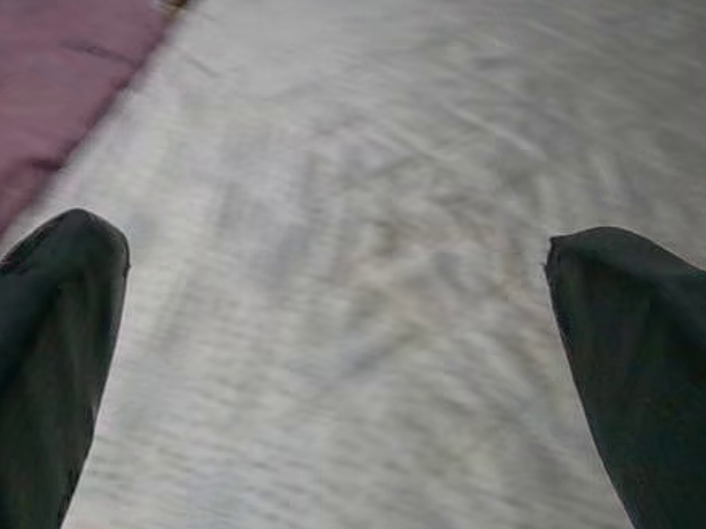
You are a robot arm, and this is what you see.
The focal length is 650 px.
the spot at (591,148) depth	30.9 inches
the spot at (621,238) distance from viewpoint	3.9 inches
camera range to the spot at (95,523)	17.2 inches
depth to the spot at (193,12)	37.9 inches
closer to camera (the spot at (238,365) vs the spot at (290,171))	the spot at (238,365)
the spot at (557,63) depth estimate	36.4 inches
